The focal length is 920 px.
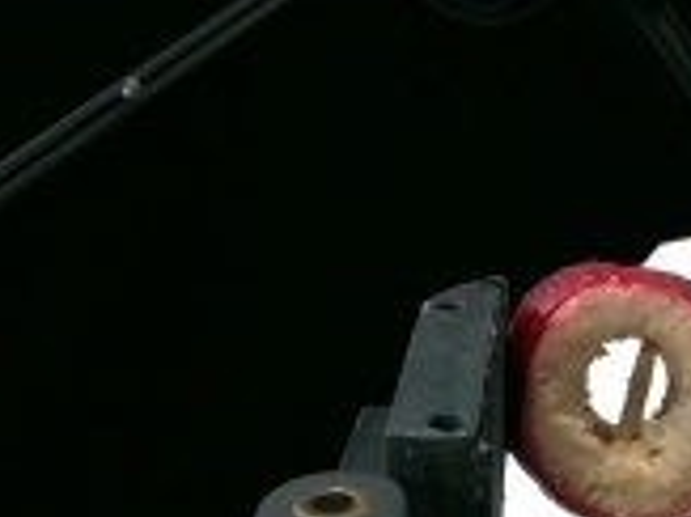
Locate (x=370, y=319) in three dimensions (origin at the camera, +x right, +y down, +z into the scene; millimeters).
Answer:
(42, 88, 1328)

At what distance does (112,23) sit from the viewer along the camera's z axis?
1.259 m

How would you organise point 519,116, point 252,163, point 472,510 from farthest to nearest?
point 519,116 > point 252,163 > point 472,510

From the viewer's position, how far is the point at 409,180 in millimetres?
1362

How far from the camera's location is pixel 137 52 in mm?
1265

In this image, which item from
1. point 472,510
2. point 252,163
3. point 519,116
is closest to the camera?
point 472,510

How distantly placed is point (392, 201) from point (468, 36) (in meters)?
0.290

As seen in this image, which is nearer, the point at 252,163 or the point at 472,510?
the point at 472,510

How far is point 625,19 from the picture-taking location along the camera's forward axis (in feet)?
4.494

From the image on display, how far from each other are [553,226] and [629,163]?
18.7 centimetres

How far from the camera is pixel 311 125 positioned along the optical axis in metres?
1.325

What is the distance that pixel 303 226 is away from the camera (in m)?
1.310

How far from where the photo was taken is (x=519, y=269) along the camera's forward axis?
1.408 m

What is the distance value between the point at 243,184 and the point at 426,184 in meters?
0.263

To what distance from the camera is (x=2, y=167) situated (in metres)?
1.189

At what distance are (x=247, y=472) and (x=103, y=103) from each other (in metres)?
0.500

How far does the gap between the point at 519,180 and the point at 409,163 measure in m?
0.184

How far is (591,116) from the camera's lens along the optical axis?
146.7 cm

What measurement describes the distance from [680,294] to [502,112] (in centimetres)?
136.4

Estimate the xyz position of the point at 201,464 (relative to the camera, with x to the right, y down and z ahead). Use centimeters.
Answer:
(-17.7, 26.6, 124.3)

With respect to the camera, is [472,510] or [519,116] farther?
[519,116]

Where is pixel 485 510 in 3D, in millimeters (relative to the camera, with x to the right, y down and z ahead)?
(11, 20, 73)
